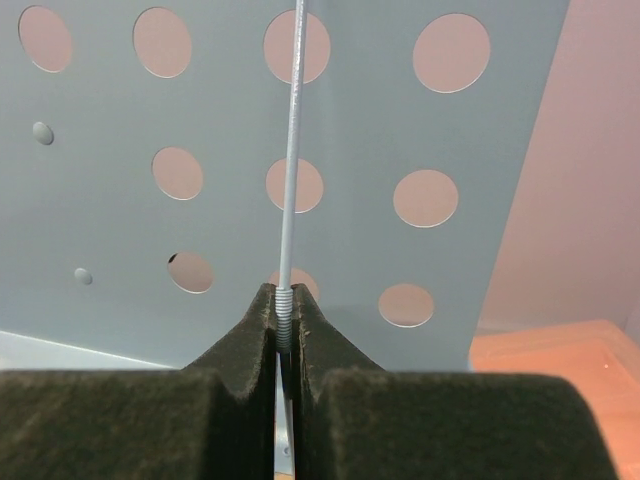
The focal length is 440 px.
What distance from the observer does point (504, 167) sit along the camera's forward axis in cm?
12.6

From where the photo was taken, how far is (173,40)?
0.430ft

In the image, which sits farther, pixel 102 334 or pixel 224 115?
pixel 102 334

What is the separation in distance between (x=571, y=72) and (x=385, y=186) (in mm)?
519

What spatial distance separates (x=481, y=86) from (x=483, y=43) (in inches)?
0.41

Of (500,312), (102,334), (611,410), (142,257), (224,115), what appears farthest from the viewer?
(500,312)

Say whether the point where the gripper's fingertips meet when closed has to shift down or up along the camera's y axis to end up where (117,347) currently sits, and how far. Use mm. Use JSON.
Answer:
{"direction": "down", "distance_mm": 35}

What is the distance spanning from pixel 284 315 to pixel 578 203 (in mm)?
638

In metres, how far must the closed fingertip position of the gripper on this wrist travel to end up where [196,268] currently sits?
0.042

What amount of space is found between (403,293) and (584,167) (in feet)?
1.837

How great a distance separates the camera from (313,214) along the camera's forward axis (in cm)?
14.6

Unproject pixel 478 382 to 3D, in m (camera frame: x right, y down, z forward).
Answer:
(0.012, 0.011, 0.035)

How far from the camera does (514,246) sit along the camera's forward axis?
0.681 metres

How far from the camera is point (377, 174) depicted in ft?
0.443

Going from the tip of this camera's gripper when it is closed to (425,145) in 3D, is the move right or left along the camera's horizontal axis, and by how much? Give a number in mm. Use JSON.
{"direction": "right", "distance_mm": 43}

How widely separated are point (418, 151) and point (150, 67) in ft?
0.289

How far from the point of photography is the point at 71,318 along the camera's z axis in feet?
0.659

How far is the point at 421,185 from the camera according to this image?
0.437 feet

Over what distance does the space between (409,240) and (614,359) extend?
442 millimetres

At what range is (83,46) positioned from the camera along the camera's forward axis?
5.36 inches

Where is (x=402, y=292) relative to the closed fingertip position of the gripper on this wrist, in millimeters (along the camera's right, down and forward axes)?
(41, 1, 5)

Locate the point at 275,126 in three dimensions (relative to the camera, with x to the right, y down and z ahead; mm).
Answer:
(-14, -36, 136)

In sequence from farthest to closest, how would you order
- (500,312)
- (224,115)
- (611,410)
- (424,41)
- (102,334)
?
(500,312)
(611,410)
(102,334)
(224,115)
(424,41)

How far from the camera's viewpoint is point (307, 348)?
8.8cm

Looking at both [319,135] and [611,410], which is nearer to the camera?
[319,135]

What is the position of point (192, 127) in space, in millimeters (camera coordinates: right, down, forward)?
(-42, -37, 142)
